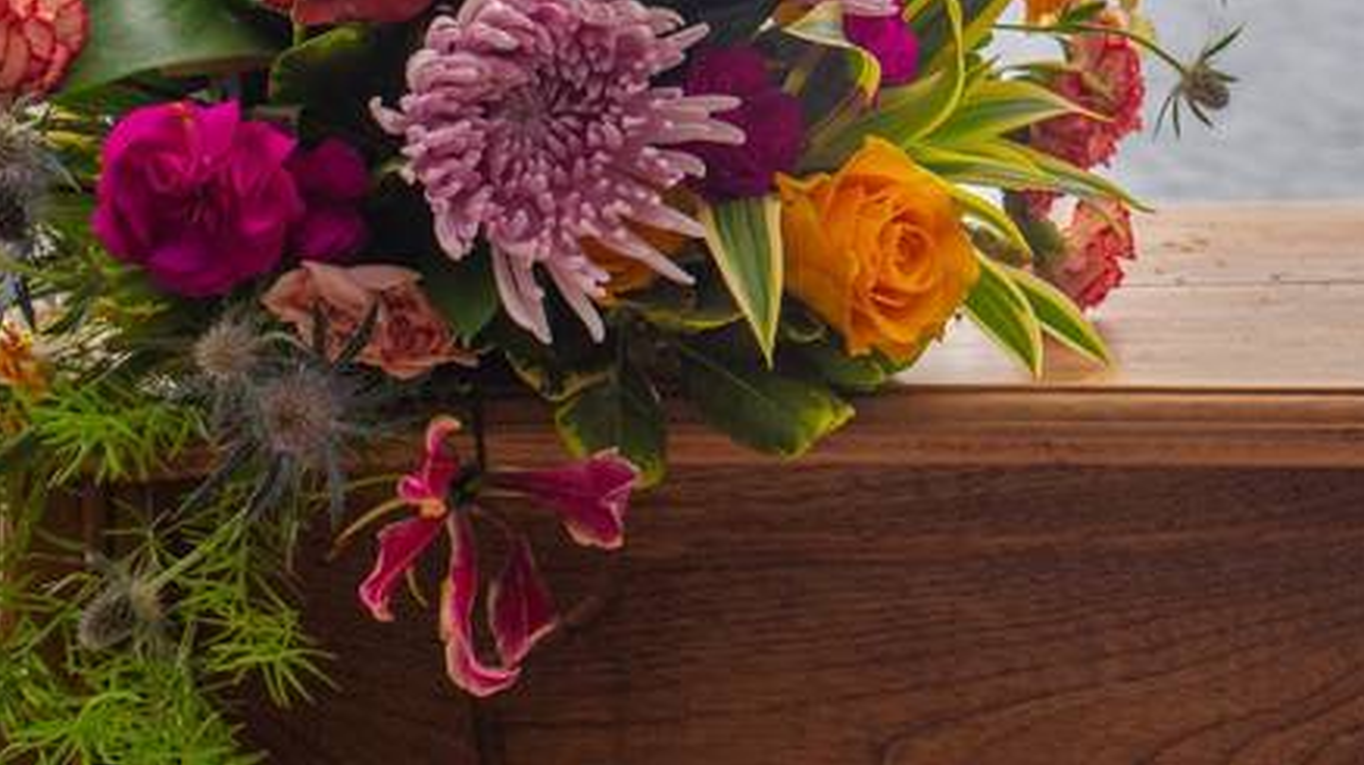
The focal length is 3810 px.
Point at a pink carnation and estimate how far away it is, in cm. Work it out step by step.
Location: (366, 316)
Edges: (269, 285), (472, 354)
Apparent size = √((472 - 269)² + (354 - 285)²) = 214 px
Actual size ≈ 5.7 cm
Depth = focal length × actual size / apparent size = 3810 × 5.7 / 214 = 101.5 cm
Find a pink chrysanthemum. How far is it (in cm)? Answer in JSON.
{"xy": [554, 132], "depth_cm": 101.5}
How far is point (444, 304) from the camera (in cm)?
103.7
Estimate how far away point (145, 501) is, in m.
1.07
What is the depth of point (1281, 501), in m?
1.14
